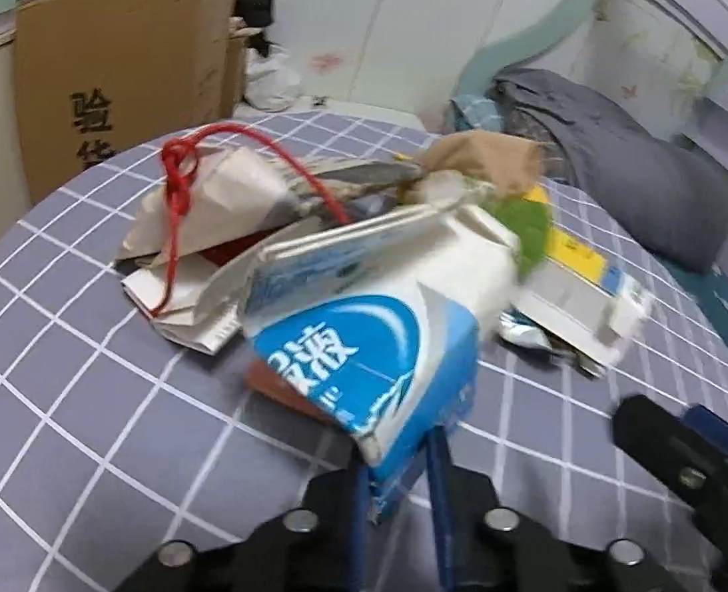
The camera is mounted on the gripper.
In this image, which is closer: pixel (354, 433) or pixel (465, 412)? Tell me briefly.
I'd say pixel (354, 433).
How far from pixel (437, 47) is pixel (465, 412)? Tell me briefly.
Roughly 59.5 in.
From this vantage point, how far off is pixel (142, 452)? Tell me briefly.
Close to 4.7 in.
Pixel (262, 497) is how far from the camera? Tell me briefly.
Pixel (262, 497) sits about 4.7 in away.
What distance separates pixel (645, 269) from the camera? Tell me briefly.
12.3 in or so.
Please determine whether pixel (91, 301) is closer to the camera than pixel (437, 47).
Yes
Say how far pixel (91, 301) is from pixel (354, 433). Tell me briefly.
I'd say 5.6 in.
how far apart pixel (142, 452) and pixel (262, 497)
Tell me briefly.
I get 1.8 in.
